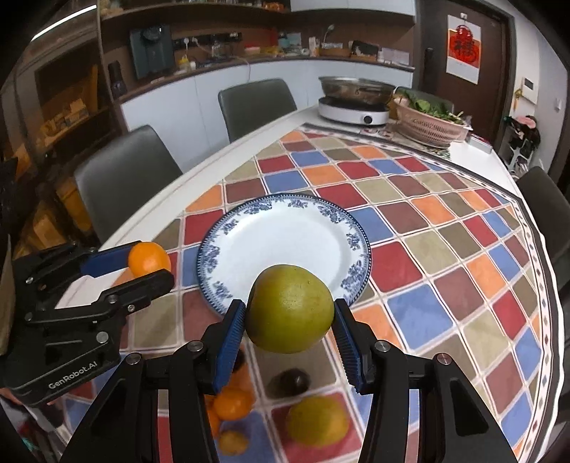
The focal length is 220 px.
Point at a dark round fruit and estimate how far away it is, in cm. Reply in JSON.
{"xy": [292, 381], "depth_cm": 15.8}
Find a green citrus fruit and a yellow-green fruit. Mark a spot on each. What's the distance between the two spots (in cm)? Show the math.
Green citrus fruit: at (290, 308), depth ≈ 9.8 cm
Yellow-green fruit: at (317, 420), depth ≈ 11.7 cm
Offset in the image plane ≈ 9.6 cm
Depth offset = 11.7 − 9.8 = 1.9 cm
Total distance = √(offset in the image plane² + depth offset²) = √(9.6² + 1.9²) = 9.8 cm
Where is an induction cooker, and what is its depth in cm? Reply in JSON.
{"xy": [353, 110], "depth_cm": 54.4}
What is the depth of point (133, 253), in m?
0.126
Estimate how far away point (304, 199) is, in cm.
32.9
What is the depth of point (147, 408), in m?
0.045
